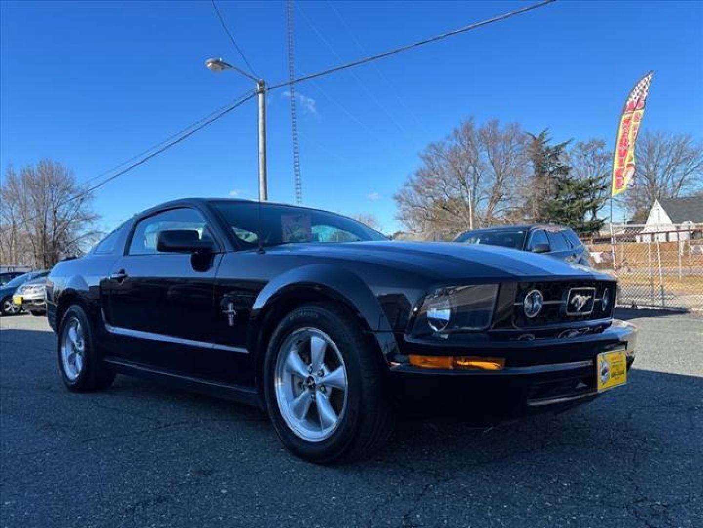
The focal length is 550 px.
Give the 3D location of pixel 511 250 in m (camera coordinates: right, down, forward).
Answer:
(0.95, -0.08, 3.28)

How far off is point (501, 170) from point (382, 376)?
4682cm

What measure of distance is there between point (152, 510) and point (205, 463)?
54 centimetres

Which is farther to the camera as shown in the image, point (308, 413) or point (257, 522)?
point (308, 413)

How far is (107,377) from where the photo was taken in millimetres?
4598

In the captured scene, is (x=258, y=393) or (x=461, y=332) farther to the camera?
(x=258, y=393)

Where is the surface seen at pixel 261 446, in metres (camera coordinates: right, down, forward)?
(-0.51, 1.03, 3.12)

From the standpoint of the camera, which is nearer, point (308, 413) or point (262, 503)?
point (262, 503)

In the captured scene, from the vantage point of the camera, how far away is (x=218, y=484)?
2611mm

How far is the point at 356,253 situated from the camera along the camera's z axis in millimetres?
2871

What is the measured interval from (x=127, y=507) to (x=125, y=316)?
194 cm

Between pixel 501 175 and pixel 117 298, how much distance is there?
4568 centimetres

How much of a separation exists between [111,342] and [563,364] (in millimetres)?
3313

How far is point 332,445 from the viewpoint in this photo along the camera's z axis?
2.65m

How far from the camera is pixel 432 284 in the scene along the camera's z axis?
96.0 inches

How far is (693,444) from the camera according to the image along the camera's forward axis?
9.92ft

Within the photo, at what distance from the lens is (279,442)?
3.13 meters

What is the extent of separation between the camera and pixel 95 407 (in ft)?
13.7

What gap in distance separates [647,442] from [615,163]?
27.7 metres

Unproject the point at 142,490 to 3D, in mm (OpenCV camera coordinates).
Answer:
(-972, 1052, 2574)

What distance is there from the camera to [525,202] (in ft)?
154
